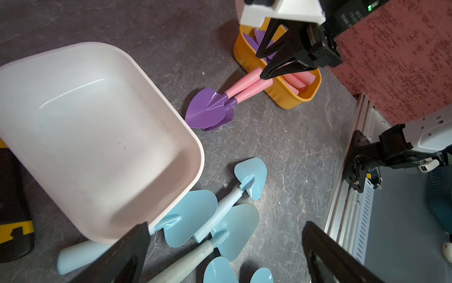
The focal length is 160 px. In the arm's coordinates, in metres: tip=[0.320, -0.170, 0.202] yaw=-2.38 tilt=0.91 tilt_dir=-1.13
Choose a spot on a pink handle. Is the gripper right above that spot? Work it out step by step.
Pink handle: at (250, 79)
Where the gripper would land: (182, 216)
Offset right in the image ≈ 0.120 m
Offset up in the image ≈ 0.262 m
Image right, in the arm's axes = (cos(yaw), sin(yaw)) = (cos(-2.38), sin(-2.38)) = (-0.724, -0.690)
Image up, in the arm's axes = (-sin(yaw), cos(yaw)) = (0.690, -0.724)
Move = offset right · image right + offset up · image up = 0.120 · (-0.724, -0.690) + 0.262 · (0.690, -0.724) = (0.094, -0.272) m
Goal = tip + move = (0.320, -0.170) + (0.094, -0.272) = (0.414, -0.442) m
Distance to move = √(0.094² + (-0.272)²) = 0.288 m
Lined up (within 0.02 m)? 0.288 ≥ 0.02, so no
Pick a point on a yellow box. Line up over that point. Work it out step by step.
Yellow box: at (278, 91)
Where the gripper would land: (182, 216)
Offset right in the image ≈ 0.204 m
Offset up in the image ≈ 0.259 m
Image right, in the arm's axes = (cos(yaw), sin(yaw)) = (cos(-2.38), sin(-2.38)) = (-0.724, -0.690)
Image up, in the arm's axes = (-sin(yaw), cos(yaw)) = (0.690, -0.724)
Move = offset right · image right + offset up · image up = 0.204 · (-0.724, -0.690) + 0.259 · (0.690, -0.724) = (0.031, -0.328) m
Goal = tip + move = (0.320, -0.170) + (0.031, -0.328) = (0.351, -0.498) m
Distance to move = √(0.031² + (-0.328)²) = 0.329 m
Lined up before the move (within 0.02 m)? 0.329 ≥ 0.02, so no
